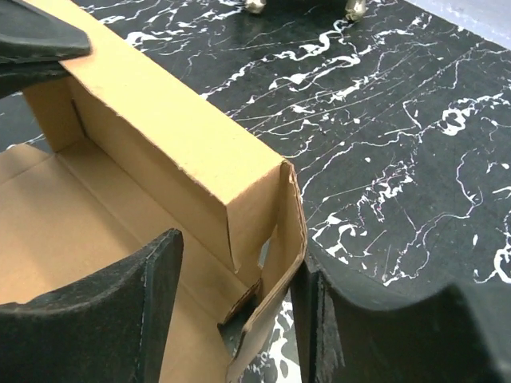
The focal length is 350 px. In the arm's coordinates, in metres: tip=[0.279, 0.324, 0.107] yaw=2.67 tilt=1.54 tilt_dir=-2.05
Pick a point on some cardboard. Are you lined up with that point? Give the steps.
Cardboard: at (138, 132)
Spot straight below the gripper: (232, 235)
Gap right in the picture ≈ -0.035 m
Gap up in the picture ≈ 0.020 m
Picture right, in the arm's axes = (cos(yaw), sin(yaw)) = (cos(2.67), sin(2.67)) = (-0.891, 0.454)
Picture up, in the arm's axes = (-sin(yaw), cos(yaw)) = (-0.454, -0.891)
Move = gap right × picture right + gap up × picture up = -0.035 × (-0.891, 0.454) + 0.020 × (-0.454, -0.891) = (0.022, -0.034) m
New position = tip + move = (0.279, 0.324) + (0.022, -0.034) = (0.301, 0.290) m
Length of the move = √(0.022² + (-0.034)²) = 0.040 m
Lined up (within 0.02 m)? 0.040 ≥ 0.02, so no
